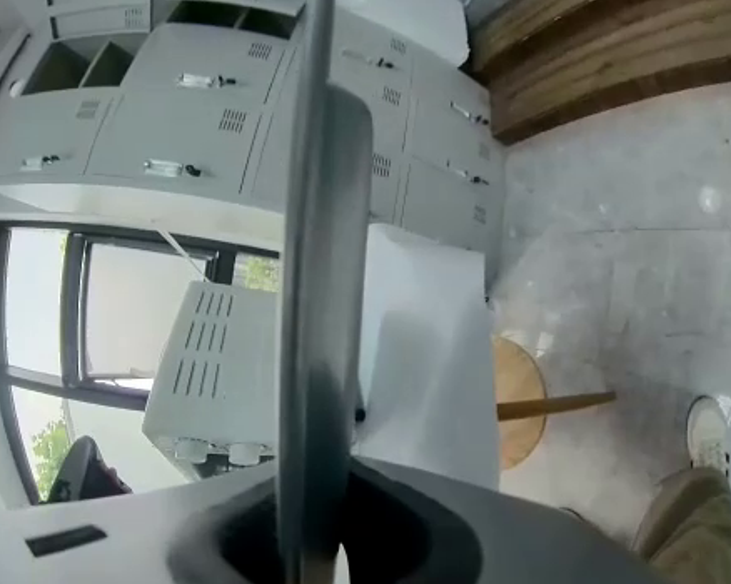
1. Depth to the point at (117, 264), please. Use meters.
around 1.018 m
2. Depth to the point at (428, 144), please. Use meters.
around 0.841 m
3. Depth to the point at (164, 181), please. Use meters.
around 0.504 m
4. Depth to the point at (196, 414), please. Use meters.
around 0.213 m
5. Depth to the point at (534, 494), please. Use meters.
around 0.593 m
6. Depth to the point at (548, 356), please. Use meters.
around 0.731 m
